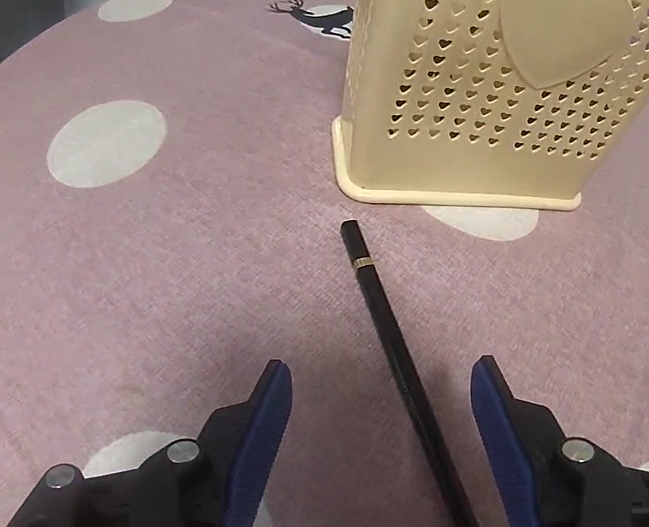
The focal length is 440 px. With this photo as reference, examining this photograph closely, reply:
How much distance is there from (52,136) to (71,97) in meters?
0.04

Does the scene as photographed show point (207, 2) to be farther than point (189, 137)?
Yes

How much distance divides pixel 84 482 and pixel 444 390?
11.8 cm

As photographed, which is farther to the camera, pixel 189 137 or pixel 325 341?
pixel 189 137

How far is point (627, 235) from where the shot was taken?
201 millimetres

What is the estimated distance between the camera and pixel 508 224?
0.20m

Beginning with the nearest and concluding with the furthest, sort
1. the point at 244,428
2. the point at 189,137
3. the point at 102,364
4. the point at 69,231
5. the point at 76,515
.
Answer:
the point at 76,515, the point at 244,428, the point at 102,364, the point at 69,231, the point at 189,137

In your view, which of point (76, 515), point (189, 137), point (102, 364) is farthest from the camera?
point (189, 137)

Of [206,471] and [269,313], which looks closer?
[206,471]

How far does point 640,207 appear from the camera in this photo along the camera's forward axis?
217 millimetres

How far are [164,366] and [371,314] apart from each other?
0.08 meters

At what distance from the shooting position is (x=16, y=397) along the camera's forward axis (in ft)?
0.42

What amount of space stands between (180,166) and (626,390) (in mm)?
225

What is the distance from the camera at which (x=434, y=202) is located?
0.642 feet

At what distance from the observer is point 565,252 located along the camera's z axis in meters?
0.19

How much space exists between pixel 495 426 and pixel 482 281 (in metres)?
0.10

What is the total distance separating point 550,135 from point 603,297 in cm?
8.0

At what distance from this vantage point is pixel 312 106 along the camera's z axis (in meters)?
0.23

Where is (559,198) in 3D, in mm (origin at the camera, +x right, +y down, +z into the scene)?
(122, -34, 204)

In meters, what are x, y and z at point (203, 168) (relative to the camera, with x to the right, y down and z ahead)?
(-0.058, -0.044, 0.199)

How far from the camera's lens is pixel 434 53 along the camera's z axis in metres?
0.13

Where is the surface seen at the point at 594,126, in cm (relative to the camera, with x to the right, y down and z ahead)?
(11.8, -6.1, 16.2)

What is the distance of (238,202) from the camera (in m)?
0.19
